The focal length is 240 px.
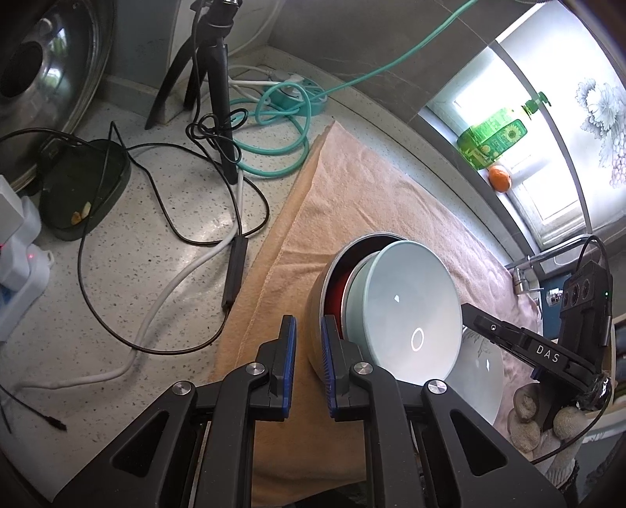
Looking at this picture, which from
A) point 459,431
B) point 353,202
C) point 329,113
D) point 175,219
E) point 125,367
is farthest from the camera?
point 329,113

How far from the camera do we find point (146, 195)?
0.707 feet

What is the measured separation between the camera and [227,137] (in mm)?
214

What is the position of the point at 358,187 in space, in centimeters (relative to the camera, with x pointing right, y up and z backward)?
(6.6, 9.5, -30.0)

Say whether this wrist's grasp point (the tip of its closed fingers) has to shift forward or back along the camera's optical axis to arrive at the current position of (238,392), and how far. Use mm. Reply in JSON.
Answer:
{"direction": "back", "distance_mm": 65}

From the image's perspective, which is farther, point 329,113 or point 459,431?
point 329,113

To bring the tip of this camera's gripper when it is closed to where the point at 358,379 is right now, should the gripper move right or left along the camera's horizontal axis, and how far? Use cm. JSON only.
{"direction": "right", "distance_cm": 1.7}

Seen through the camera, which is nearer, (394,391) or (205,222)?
(394,391)

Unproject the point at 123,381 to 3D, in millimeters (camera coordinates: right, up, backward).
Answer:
(-167, -110, -148)

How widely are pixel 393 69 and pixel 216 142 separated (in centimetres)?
39.1

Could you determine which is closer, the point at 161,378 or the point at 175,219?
the point at 161,378

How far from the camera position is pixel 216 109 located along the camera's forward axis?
18.6cm

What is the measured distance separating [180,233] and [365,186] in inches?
9.24

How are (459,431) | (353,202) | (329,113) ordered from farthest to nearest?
(329,113) → (353,202) → (459,431)

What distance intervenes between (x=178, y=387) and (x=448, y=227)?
439mm

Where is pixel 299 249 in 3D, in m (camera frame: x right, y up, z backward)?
(-0.008, 0.010, -0.230)

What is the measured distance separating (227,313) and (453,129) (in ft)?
2.196

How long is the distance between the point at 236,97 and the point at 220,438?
0.430 meters

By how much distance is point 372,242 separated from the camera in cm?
16.9

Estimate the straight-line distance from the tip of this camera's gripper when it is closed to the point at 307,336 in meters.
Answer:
0.072

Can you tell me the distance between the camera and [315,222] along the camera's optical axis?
249 millimetres

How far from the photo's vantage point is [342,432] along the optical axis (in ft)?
0.607

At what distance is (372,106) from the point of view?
0.425m

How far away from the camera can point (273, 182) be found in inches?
11.46

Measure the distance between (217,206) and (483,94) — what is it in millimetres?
671

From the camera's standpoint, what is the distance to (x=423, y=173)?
47.6 centimetres

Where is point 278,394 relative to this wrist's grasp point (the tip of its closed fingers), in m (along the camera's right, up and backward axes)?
(-0.010, -0.010, 0.060)
